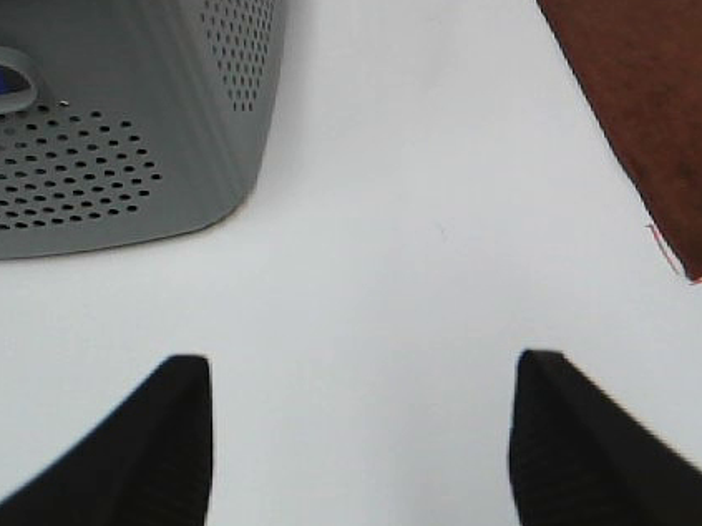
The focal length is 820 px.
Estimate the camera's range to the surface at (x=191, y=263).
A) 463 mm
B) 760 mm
A) 463 mm
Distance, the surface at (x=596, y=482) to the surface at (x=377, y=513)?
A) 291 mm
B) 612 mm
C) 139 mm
A) 291 mm
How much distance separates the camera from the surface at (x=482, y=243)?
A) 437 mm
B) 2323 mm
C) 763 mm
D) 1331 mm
A) 437 mm
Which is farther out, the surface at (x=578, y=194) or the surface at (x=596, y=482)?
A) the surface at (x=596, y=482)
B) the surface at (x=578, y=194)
B) the surface at (x=578, y=194)
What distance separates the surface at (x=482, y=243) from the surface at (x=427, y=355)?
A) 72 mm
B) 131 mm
A) 72 mm
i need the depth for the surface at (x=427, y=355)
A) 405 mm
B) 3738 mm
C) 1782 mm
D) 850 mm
A) 405 mm
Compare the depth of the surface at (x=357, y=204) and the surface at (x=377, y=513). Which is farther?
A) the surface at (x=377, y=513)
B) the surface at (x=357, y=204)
B) the surface at (x=357, y=204)
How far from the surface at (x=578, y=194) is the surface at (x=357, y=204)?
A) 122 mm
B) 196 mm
A) 122 mm
